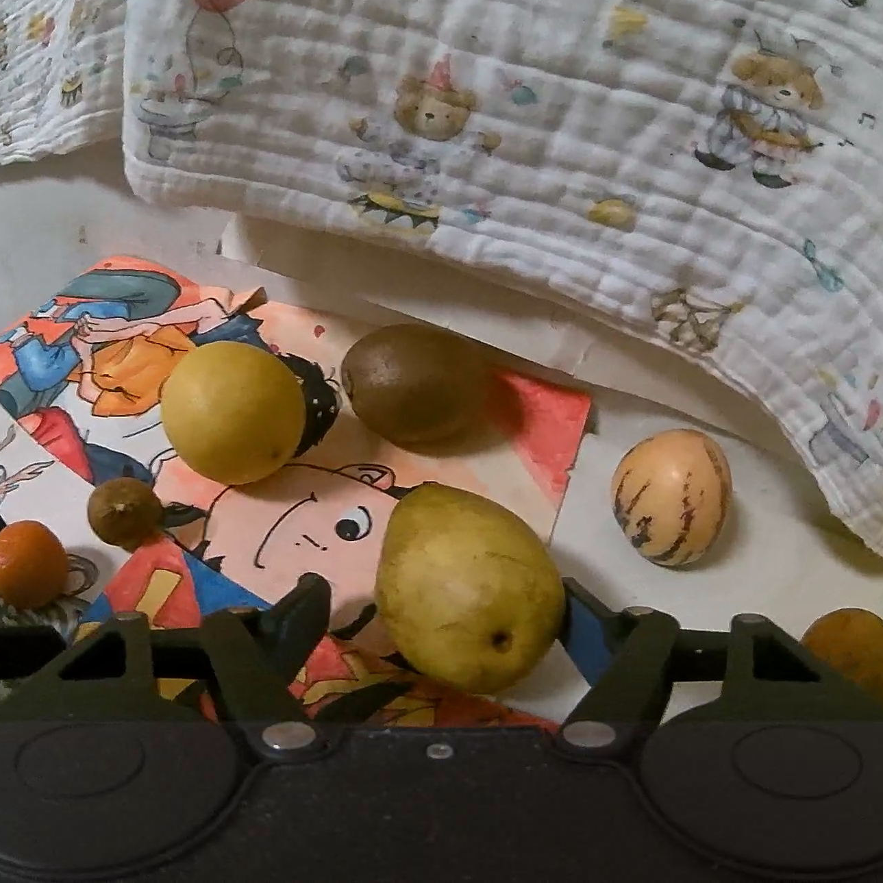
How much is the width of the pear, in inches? roughly 2.2 inches
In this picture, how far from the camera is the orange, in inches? roughly 5.3 inches
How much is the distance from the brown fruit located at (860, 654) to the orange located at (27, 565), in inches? roughly 11.6 inches
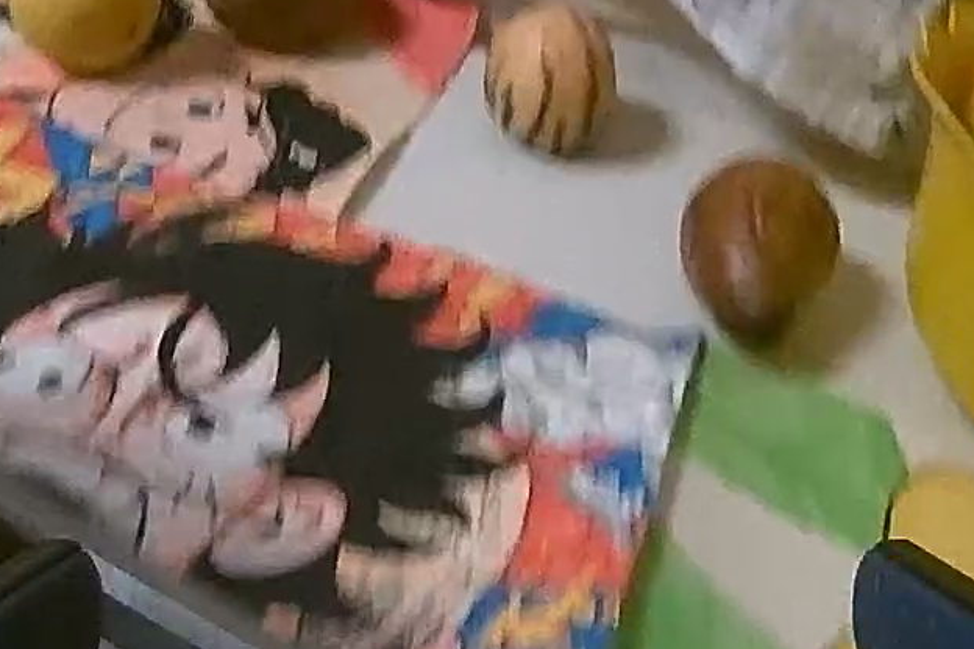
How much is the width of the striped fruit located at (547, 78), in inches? roughly 1.9 inches
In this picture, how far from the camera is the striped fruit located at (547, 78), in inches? roughly 16.6 inches
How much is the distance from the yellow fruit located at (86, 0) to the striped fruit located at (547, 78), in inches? roughly 6.8 inches
